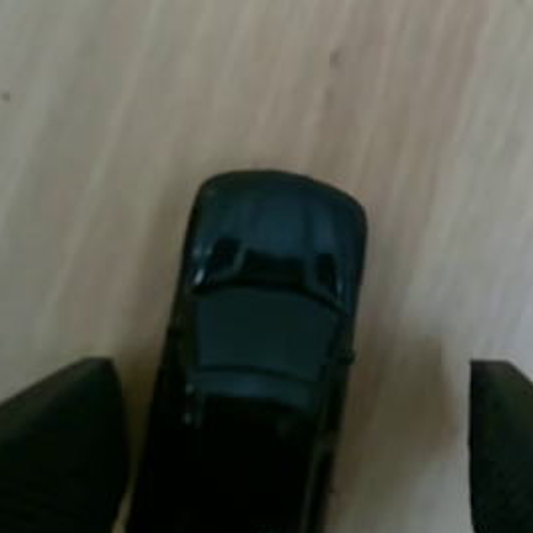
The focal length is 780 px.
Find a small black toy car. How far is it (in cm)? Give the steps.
Position in the image: (254, 376)
Endpoints: (154, 395), (339, 430)
Size in the image = sqrt((339 - 154)^2 + (430 - 395)^2) = 188 px
Physical size: about 2.7 cm
Depth = focal length * physical size / size in the image = 780 * 2.7 / 188 = 11.2 cm
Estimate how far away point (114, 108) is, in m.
0.128
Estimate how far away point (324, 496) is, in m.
0.113
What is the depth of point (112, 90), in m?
0.128
